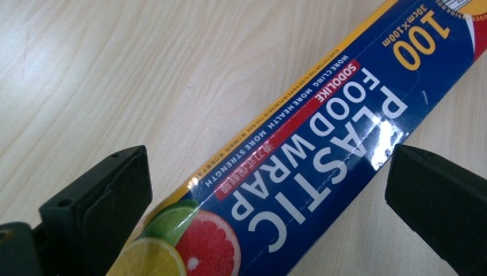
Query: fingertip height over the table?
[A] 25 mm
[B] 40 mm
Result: [B]
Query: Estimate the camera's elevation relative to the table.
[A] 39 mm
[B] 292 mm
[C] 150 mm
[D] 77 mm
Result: [C]
